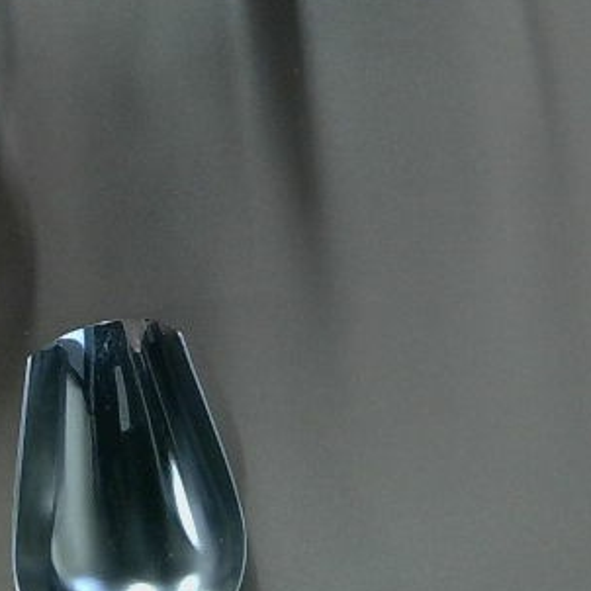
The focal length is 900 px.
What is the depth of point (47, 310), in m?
0.418
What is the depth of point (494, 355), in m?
0.397
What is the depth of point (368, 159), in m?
0.408
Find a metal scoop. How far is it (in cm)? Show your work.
Pixel: (128, 523)
Endpoints: (14, 554), (243, 554)
Apparent span = 243 − 14 = 229 px
Real span ≈ 9.5 cm
Distance from the camera = focal length × real span / apparent span = 900 × 9.5 / 229 = 37.3 cm
